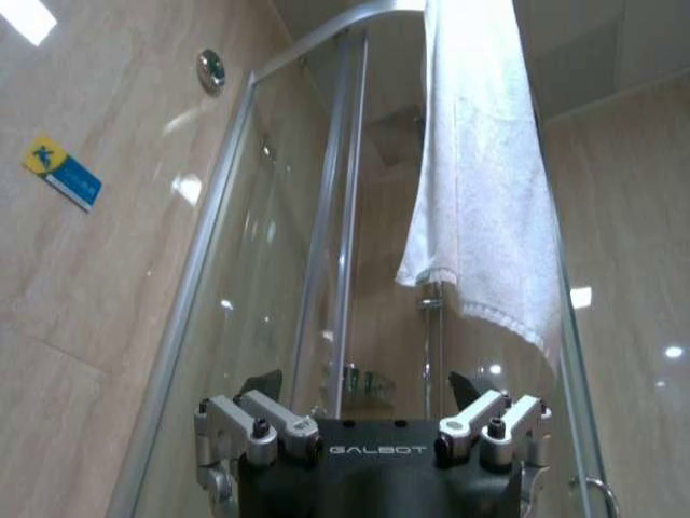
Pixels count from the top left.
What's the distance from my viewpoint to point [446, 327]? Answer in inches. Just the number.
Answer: 57
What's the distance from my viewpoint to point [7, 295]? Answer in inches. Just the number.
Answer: 23
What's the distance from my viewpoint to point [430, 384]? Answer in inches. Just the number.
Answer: 55
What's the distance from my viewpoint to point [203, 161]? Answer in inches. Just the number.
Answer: 40
